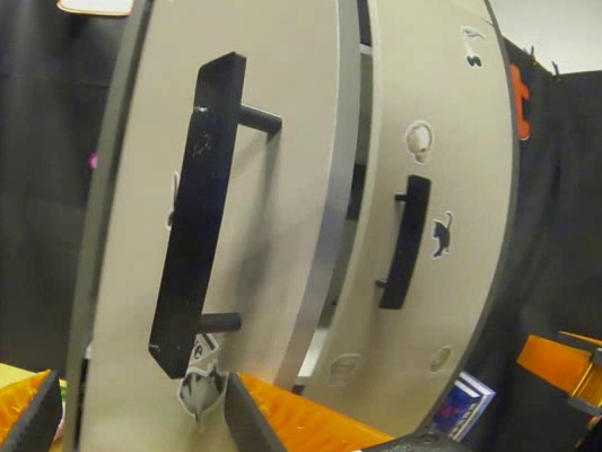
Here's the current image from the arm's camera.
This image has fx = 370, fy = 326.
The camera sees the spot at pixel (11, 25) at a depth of 18.1 inches.
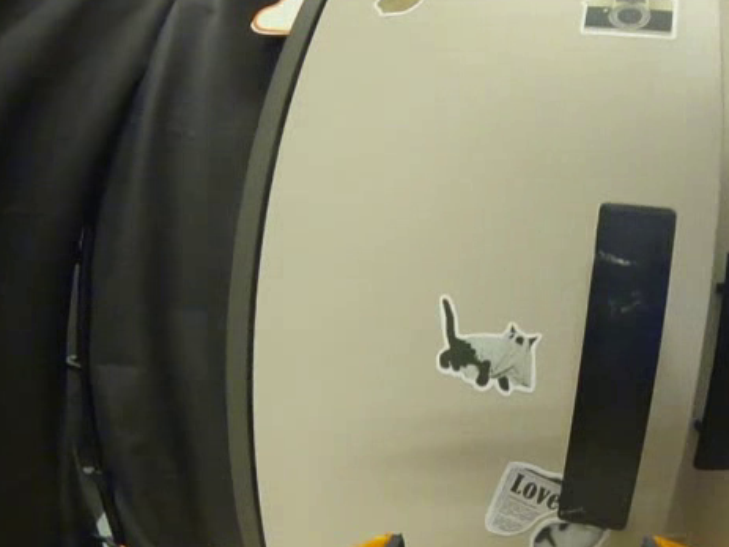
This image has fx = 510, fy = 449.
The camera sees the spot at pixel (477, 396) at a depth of 6.9 inches.
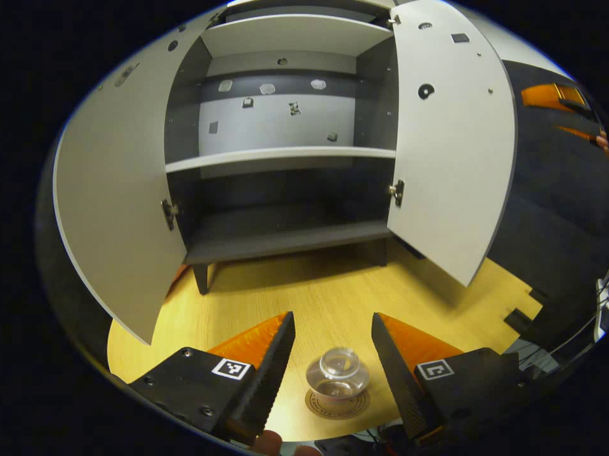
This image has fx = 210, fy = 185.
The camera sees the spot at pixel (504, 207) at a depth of 6.0 inches.
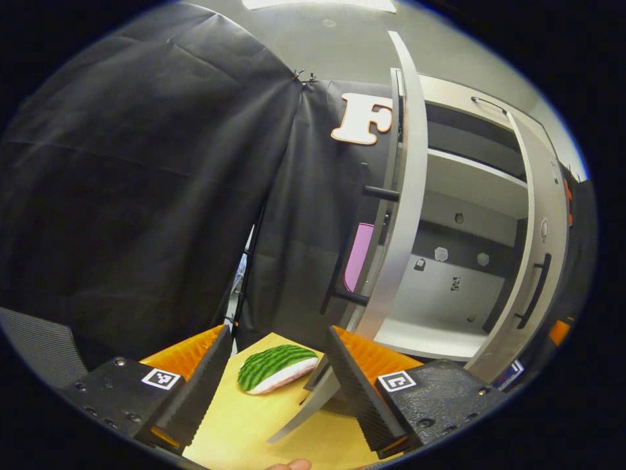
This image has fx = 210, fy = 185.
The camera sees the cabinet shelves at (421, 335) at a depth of 15.2 inches.
